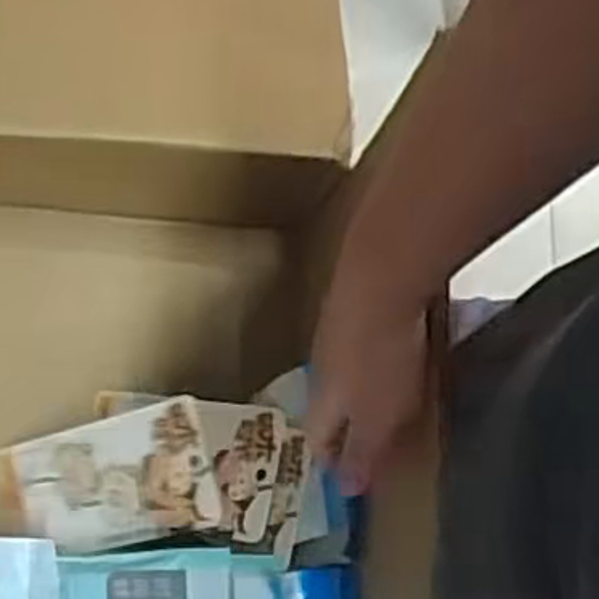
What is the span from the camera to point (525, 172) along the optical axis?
471mm

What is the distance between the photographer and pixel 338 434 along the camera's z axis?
2.020 feet

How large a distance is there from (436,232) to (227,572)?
0.33 metres

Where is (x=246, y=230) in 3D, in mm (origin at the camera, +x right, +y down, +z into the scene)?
(-47, -60, 930)

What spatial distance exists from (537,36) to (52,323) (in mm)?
549

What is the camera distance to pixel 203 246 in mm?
917

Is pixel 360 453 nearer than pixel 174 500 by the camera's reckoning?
Yes

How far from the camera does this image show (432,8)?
158.8 centimetres

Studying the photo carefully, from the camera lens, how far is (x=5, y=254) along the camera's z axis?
0.86 m

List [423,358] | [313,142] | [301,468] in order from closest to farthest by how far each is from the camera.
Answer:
1. [423,358]
2. [301,468]
3. [313,142]

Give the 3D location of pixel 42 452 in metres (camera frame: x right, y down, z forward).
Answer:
(-0.204, 0.121, 0.811)

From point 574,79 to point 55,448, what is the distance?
51.4cm

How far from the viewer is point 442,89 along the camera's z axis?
45.1cm

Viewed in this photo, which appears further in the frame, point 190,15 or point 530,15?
point 190,15

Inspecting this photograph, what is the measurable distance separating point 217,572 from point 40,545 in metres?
0.15

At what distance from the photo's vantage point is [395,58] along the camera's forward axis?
1594mm

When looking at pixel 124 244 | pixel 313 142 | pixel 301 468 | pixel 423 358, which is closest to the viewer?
pixel 423 358

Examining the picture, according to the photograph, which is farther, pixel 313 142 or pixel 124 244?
pixel 124 244

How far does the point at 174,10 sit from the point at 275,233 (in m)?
0.20

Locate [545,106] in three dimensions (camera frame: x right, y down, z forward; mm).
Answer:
(97, -76, 448)

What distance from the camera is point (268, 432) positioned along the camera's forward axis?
2.478 feet

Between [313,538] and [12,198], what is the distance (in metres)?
0.39

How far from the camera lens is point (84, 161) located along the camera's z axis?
86.4 cm
